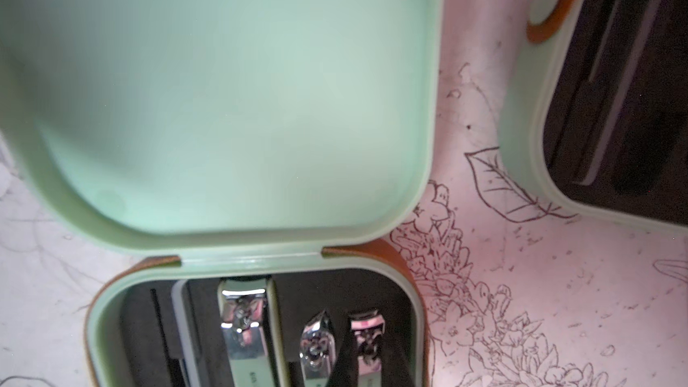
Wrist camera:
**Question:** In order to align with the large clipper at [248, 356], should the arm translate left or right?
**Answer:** Left

